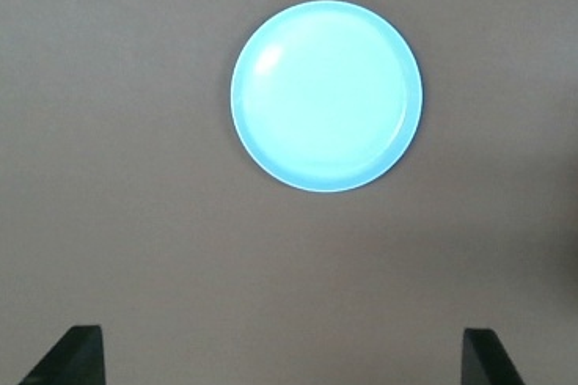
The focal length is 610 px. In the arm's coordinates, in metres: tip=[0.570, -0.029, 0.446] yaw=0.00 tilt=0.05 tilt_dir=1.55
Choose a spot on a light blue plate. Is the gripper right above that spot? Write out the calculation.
Light blue plate: pixel (327, 93)
Going straight down, the gripper lands at: (311, 179)
Gap right in the picture ≈ 0.017 m
Gap up in the picture ≈ 0.085 m
Picture right, in the arm's axes = (cos(yaw), sin(yaw)) = (cos(0.00), sin(0.00)) = (1.000, 0.000)
Picture up, in the arm's axes = (-sin(yaw), cos(yaw)) = (0.000, 1.000)
Move = gap right · picture right + gap up · picture up = 0.017 · (1.000, 0.000) + 0.085 · (0.000, 1.000) = (0.017, 0.085) m
Target = tip + move = (0.570, -0.029) + (0.017, 0.085) = (0.587, 0.056) m
Length of the move = √(0.017² + 0.085²) = 0.087 m
Lined up (within 0.02 m)? 0.087 ≥ 0.02, so no
